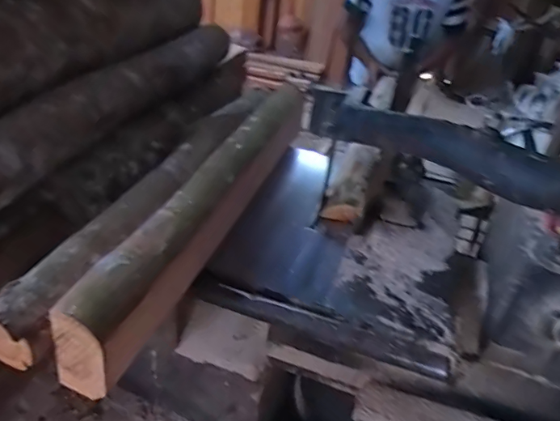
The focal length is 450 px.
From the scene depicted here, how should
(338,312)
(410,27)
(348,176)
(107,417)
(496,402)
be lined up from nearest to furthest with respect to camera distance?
(338,312) → (496,402) → (348,176) → (107,417) → (410,27)

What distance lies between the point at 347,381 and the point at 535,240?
0.582 meters

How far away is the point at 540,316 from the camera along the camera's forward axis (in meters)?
0.890

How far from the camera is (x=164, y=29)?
4.366 ft

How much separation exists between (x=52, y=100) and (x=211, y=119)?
16.77 inches

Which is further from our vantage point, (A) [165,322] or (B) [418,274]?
(A) [165,322]

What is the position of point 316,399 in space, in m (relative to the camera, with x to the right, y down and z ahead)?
(0.125, 0.651, 1.558)

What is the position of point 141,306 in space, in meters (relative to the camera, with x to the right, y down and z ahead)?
(-0.233, 0.160, 0.756)

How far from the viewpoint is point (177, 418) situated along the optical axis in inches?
57.03

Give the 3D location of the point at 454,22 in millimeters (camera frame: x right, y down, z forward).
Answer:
(735, -792, 1904)

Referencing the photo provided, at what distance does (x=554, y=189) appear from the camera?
2.020 feet

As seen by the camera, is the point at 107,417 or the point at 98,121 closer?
the point at 98,121

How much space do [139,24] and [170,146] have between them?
33.6cm

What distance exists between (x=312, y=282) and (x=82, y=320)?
1.612ft

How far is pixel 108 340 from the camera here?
27.13 inches

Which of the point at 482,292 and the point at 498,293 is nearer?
the point at 498,293

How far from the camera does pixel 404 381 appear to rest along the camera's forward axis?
3.711 feet

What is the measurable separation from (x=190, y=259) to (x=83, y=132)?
397mm

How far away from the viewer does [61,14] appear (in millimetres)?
961

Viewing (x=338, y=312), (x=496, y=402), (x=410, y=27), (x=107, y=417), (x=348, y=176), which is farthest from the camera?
(x=410, y=27)

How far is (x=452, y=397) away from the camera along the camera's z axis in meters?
1.080

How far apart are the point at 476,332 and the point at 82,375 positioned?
85.4cm

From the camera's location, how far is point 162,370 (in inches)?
56.20
